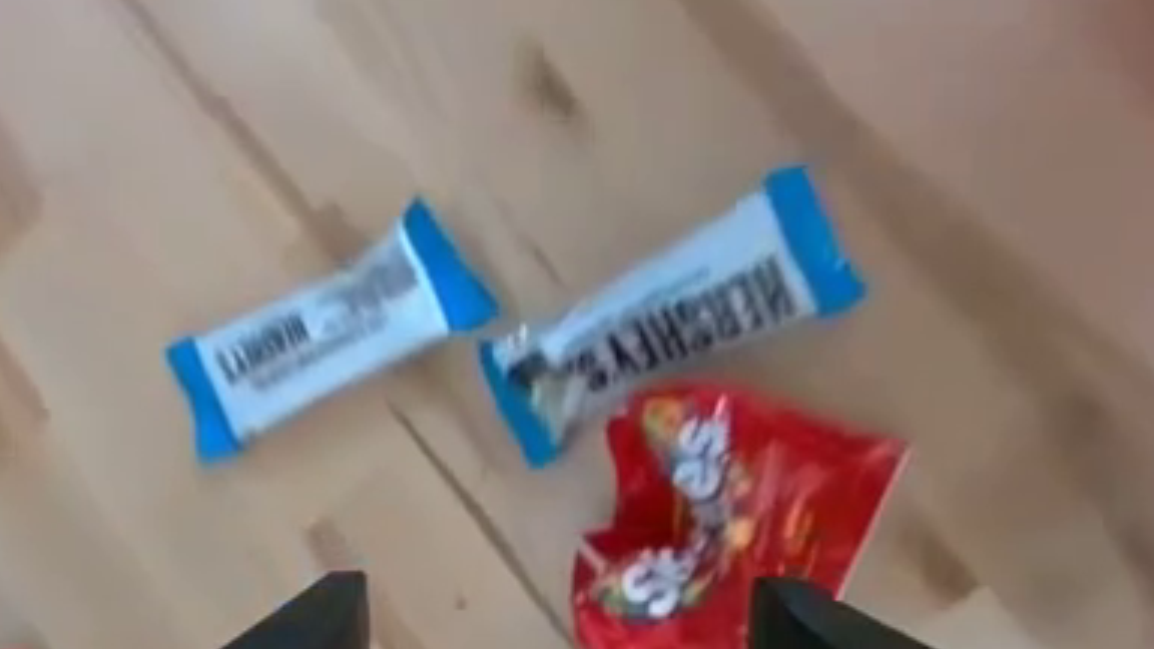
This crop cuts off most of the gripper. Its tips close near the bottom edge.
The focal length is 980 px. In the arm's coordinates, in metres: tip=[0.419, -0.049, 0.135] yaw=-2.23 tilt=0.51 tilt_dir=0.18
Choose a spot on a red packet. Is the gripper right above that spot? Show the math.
Red packet: pixel (734, 542)
Going straight down, the gripper lands at: (740, 534)
Error right in the image ≈ -0.001 m
Error up in the image ≈ -0.002 m
Image right, in the arm's axes = (cos(yaw), sin(yaw)) = (cos(-2.23), sin(-2.23)) = (-0.612, -0.790)
Image up, in the arm's axes = (-sin(yaw), cos(yaw)) = (0.790, -0.612)
Move = error right * image right + error up * image up = -0.001 * (-0.612, -0.790) + (-0.002) * (0.790, -0.612) = (-0.001, 0.002) m
Target = tip + move = (0.419, -0.049) + (-0.001, 0.002) = (0.418, -0.047) m
Distance to move = sqrt((-0.001)^2 + 0.002^2) = 0.002 m
Lined up (within 0.02 m)? 0.002 < 0.02, so yes
